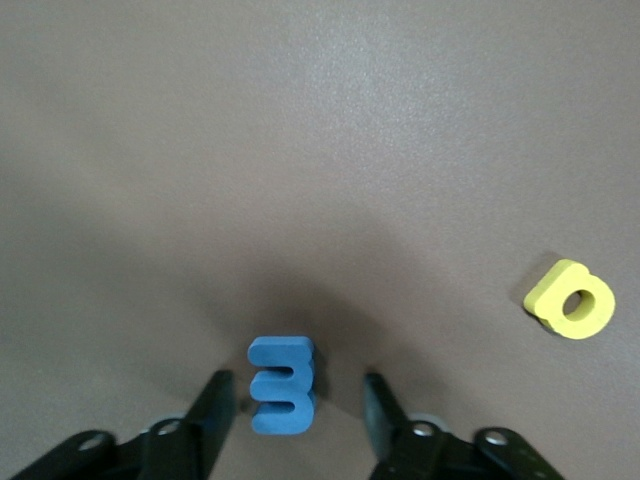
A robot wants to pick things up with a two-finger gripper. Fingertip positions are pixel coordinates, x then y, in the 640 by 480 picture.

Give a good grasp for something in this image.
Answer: [[226, 383], [344, 381]]

